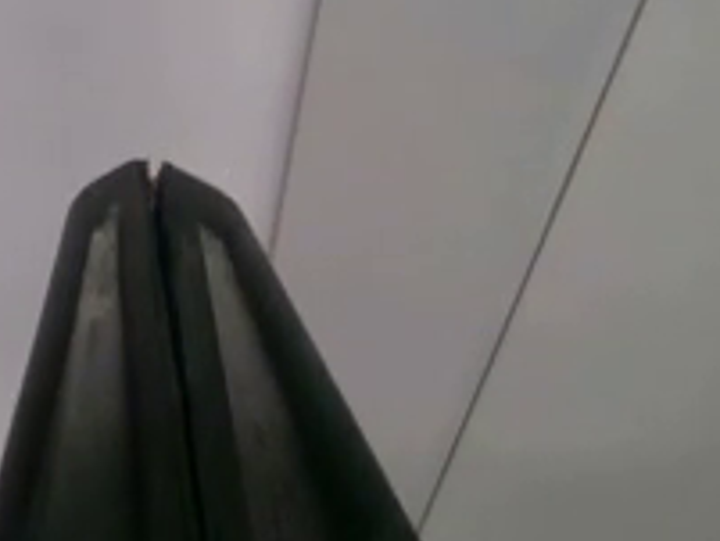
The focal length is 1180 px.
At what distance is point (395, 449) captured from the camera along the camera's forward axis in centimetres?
55.8

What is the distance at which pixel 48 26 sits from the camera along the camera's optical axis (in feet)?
1.969

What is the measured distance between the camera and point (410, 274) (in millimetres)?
534

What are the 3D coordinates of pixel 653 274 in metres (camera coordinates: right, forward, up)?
(0.095, 0.437, -0.001)

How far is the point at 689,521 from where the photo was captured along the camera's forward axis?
605mm

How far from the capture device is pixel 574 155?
0.389m

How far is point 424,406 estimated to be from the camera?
20.57 inches

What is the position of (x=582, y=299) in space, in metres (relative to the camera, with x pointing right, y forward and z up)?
(0.072, 0.437, -0.010)

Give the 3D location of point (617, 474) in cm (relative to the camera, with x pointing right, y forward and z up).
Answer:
(10.4, 54.7, -8.8)

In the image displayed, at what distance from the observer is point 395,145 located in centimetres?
53.7

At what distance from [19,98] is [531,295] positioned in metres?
0.332

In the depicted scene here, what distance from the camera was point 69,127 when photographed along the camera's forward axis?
0.656m

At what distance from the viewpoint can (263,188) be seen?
0.729m
